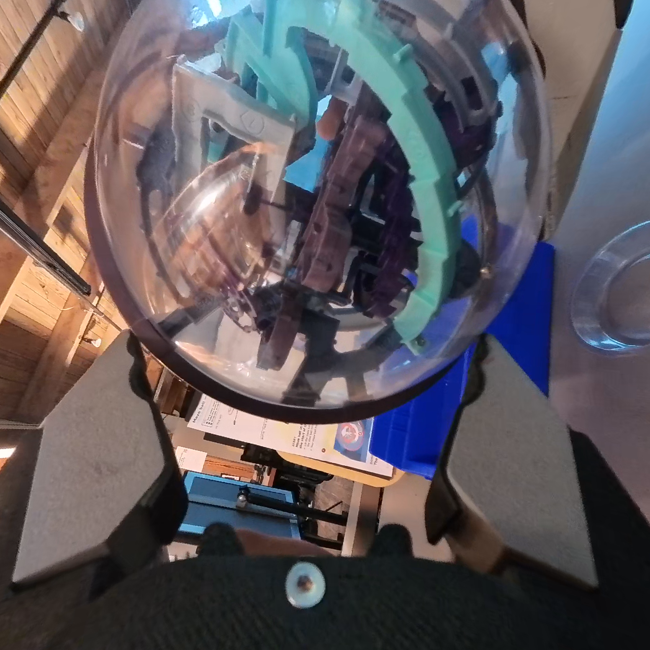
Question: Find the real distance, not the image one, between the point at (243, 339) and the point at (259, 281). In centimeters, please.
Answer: 1.8 centimeters

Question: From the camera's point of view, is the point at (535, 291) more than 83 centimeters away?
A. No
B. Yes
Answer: A

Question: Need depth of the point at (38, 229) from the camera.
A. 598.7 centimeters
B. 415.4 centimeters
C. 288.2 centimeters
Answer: C

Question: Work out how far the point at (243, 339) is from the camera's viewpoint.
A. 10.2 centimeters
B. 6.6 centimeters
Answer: A

